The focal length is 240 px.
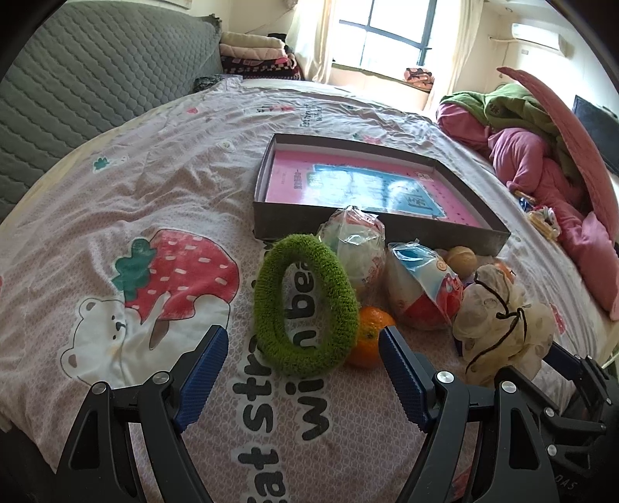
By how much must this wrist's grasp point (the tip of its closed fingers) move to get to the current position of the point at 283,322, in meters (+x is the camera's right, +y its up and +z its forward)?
(-0.014, -0.001, 0.017)

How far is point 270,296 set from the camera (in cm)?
14.6

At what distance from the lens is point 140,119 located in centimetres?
48.0

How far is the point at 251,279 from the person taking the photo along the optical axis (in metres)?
0.17

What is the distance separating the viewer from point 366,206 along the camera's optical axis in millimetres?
258

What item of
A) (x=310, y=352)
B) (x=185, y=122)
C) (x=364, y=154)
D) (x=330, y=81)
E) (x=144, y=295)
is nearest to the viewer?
(x=310, y=352)

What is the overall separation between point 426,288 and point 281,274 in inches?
3.67

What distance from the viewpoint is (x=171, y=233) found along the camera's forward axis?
18.5cm

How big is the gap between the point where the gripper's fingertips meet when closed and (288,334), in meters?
0.03

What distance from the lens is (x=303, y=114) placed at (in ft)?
1.72

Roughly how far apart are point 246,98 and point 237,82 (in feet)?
1.16

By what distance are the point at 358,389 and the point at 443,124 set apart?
3.703 feet

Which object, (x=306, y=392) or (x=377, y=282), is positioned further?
(x=377, y=282)

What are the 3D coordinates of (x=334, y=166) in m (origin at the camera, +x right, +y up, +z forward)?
(0.043, 0.147, 0.333)

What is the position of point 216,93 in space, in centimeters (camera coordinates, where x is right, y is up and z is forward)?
(-31.9, 61.3, 64.5)

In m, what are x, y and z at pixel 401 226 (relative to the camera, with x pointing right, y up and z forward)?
(0.087, 0.036, 0.203)

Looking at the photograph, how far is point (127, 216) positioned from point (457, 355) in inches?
13.29

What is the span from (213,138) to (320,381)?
401mm

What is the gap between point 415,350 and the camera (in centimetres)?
15.1

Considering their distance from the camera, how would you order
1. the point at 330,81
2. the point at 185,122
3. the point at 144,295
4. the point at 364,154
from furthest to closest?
the point at 330,81, the point at 185,122, the point at 364,154, the point at 144,295

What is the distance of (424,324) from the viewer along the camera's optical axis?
5.62 inches

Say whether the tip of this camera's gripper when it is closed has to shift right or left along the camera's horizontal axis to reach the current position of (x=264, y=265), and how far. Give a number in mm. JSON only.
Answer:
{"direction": "left", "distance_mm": 26}

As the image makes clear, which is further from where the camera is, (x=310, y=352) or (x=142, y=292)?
(x=142, y=292)

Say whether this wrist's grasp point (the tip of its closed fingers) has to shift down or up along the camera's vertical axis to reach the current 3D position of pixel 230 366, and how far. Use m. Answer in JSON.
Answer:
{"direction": "down", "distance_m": 0.024}

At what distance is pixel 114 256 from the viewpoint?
16.2cm

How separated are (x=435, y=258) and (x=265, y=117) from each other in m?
0.51
